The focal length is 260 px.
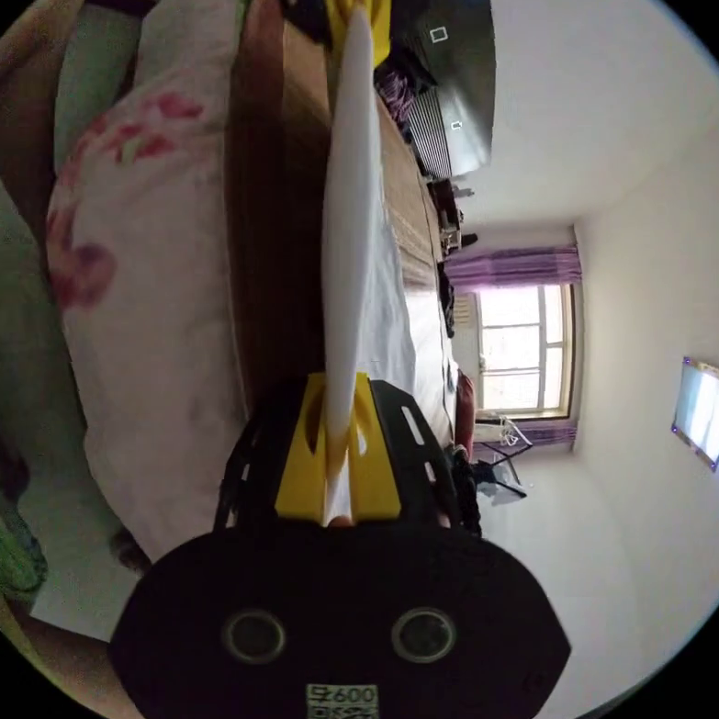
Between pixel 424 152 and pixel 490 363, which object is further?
pixel 490 363

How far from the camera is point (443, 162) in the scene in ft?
6.76

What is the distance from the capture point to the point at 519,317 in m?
5.04

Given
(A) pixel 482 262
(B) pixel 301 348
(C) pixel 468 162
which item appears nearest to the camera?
(B) pixel 301 348

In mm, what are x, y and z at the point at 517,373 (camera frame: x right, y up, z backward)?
(3575, -345, -5313)

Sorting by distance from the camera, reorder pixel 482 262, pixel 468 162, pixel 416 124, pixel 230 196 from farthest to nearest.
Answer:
pixel 482 262 > pixel 468 162 > pixel 416 124 > pixel 230 196

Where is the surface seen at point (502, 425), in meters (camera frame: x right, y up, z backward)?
(2.454, -1.138, -4.030)

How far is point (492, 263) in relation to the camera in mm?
4836

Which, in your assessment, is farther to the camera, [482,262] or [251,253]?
[482,262]

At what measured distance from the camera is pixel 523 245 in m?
4.59

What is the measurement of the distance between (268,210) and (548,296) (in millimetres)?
6261

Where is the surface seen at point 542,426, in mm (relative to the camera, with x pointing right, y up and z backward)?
(4152, -1547, -5017)

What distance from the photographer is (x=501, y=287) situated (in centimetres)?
487.4

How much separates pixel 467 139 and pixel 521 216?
116.76 inches

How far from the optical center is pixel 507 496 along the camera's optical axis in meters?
3.21

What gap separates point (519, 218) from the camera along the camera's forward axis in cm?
389.8

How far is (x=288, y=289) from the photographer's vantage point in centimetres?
25.9

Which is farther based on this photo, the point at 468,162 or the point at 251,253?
the point at 468,162

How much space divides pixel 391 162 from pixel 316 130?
1.857 feet

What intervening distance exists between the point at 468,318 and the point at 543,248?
2.26 m

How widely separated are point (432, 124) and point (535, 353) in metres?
5.18

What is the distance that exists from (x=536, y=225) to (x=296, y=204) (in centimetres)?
599.3

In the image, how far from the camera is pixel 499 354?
211.18 inches
